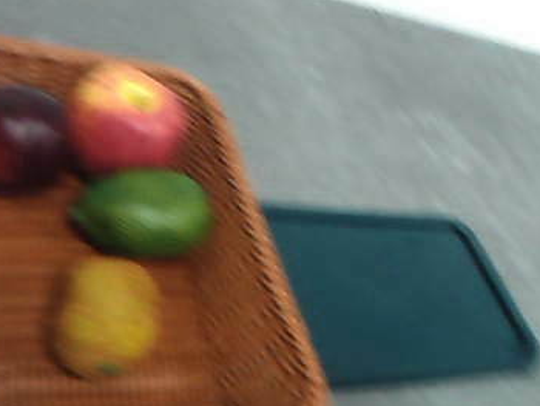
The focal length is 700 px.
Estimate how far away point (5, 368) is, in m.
0.364
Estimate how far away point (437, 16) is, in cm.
90.4
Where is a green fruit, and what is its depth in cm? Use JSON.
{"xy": [150, 213], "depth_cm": 40.7}
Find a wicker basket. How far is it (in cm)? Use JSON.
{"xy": [229, 383], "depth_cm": 41.0}
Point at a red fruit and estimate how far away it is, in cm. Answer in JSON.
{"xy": [16, 147], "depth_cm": 39.4}
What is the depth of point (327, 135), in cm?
64.4
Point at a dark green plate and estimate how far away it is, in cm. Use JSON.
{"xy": [403, 298], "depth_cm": 54.4}
